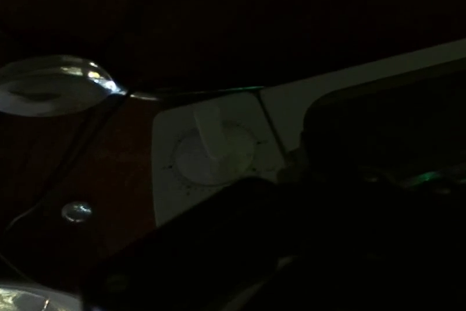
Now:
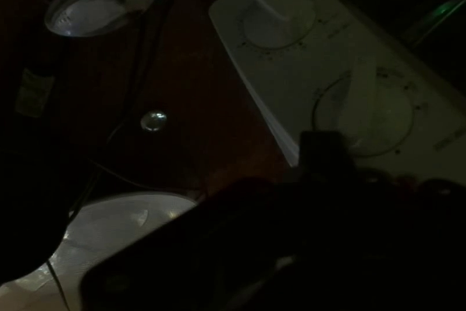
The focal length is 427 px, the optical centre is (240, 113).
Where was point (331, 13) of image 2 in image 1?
[267, 165]
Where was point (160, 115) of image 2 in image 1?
[84, 208]
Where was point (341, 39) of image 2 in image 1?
hidden
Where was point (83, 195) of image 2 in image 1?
out of view
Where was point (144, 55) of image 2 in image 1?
[82, 145]
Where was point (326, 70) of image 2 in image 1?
hidden
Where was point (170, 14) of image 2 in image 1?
[120, 114]
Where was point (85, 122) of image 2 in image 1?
out of view
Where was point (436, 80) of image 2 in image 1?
hidden
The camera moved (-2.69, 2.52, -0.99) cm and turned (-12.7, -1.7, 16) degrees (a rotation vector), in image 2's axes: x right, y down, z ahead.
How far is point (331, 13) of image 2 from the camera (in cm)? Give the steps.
In image 1: (267, 165)
Lens distortion: small
Without the rotation = (267, 165) rotated by (12.7, 1.7, -16) degrees = (280, 60)
Disparity in x = 280 − 331 = -51 px
Pixels from centre = 280 − 240 = 40 px
Depth = (focal length × move right − pixels from centre × move ahead) / disparity = (427 × (-2.69) − 40 × (-0.99)) / (-51) = (-1148.63 − (-39.6)) / (-51) = -1109.03 / (-51) = 21.7 cm
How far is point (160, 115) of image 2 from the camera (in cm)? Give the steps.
In image 1: (84, 208)
Lens distortion: small
Without the rotation = (84, 208) rotated by (12.7, 1.7, -16) degrees = (121, 148)
Disparity in x = 121 − 160 = -39 px
Pixels from centre = 121 − 240 = -119 px
Depth = (focal length × move right − pixels from centre × move ahead) / disparity = (427 × (-2.69) − (-119) × (-0.99)) / (-39) = (-1148.63 − 117.81) / (-39) = -1266.44 / (-39) = 32.5 cm
